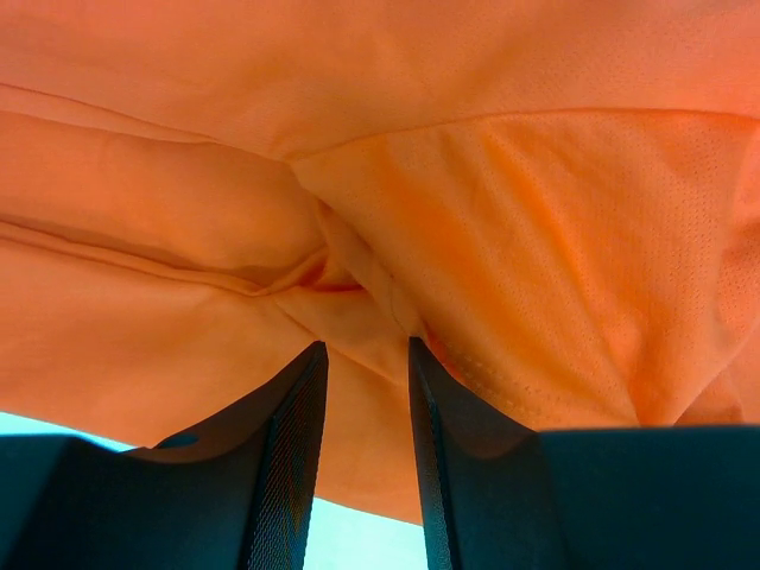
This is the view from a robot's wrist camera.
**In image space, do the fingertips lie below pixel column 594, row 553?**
No.

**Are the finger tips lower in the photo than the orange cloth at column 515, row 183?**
Yes.

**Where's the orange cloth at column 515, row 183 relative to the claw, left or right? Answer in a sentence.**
From the hand's current position, the orange cloth is to the right.

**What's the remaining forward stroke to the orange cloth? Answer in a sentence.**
Moving straight along its axis, the tool tip reaches the level of the orange cloth after 4.0 cm.

